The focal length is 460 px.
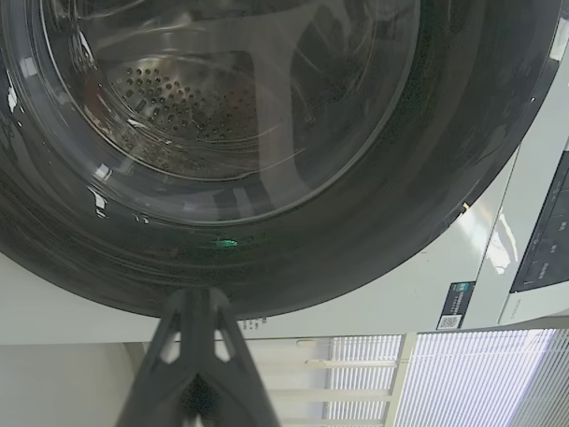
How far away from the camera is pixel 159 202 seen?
394 millimetres

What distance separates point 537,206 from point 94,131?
381 millimetres

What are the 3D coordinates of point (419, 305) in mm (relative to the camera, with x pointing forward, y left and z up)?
(469, -129, -90)

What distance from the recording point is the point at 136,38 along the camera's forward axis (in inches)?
13.44

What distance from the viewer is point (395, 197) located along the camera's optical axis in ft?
1.24

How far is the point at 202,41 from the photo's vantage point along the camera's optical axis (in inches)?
13.58

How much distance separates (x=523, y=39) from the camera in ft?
0.99

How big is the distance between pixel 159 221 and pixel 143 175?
4.4 centimetres

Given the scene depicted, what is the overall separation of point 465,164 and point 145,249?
0.26m

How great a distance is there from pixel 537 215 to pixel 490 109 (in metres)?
0.15

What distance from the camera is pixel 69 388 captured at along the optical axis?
1.05 meters

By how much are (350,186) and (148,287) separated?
0.639 feet

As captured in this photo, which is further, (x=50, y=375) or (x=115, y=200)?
(x=50, y=375)

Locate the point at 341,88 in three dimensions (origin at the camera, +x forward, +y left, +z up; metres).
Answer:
(0.358, -0.041, 0.094)

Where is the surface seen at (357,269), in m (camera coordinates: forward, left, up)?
(0.403, -0.060, -0.049)

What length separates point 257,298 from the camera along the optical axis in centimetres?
41.0

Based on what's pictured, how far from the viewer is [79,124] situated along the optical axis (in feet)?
1.18

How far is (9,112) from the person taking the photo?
0.32 metres

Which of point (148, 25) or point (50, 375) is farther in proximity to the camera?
point (50, 375)

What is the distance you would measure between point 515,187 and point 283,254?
0.20m
